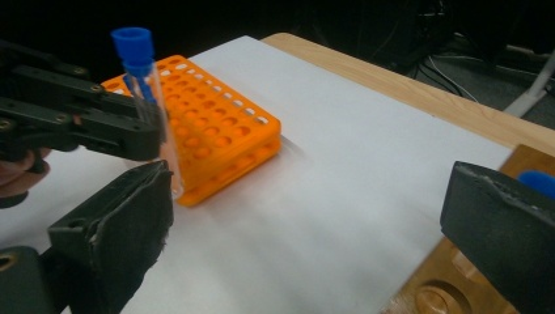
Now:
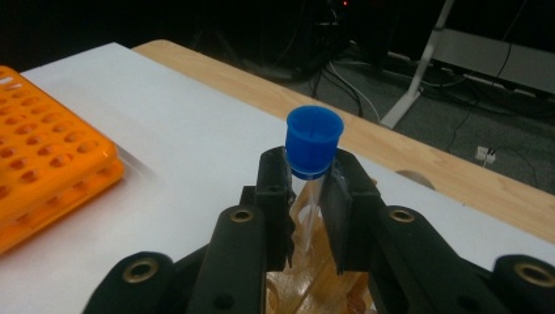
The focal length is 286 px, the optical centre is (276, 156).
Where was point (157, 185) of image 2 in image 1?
[307, 161]
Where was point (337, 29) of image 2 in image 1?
[442, 20]
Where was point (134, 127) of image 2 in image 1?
[277, 109]
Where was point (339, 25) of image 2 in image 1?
[446, 15]
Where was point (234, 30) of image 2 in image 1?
[332, 24]
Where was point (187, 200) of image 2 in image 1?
[337, 177]
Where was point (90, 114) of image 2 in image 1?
hidden
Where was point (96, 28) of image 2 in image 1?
[212, 25]
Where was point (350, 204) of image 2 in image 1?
on the gripper
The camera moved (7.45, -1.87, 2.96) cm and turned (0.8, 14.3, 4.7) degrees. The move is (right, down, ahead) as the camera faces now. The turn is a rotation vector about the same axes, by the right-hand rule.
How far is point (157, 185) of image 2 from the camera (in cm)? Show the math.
In image 1: (307, 161)
Lens distortion: small
Corrected for the turn = (307, 161) rotated by (-0.8, -14.3, -4.7) degrees = (236, 165)
Disparity in x = 236 - 157 = 79 px
Pixels from centre = 236 - 276 = -40 px
Depth = (focal length · move right - pixels from centre · move ahead) / disparity = (286 · 7.45 - (-40) · 2.96) / 79 = (2130.7 - (-118.4)) / 79 = 2249.1 / 79 = 28.5 cm
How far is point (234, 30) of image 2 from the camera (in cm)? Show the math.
In image 1: (332, 24)
Lens distortion: small
Corrected for the turn = (332, 24) rotated by (-0.8, -14.3, -4.7) degrees = (249, 29)
Disparity in x = 249 - 234 = 15 px
Pixels from centre = 249 - 276 = -27 px
Depth = (focal length · move right - pixels from centre · move ahead) / disparity = (286 · 7.45 - (-27) · 2.96) / 15 = (2130.7 - (-79.92)) / 15 = 2210.62 / 15 = 147.4 cm
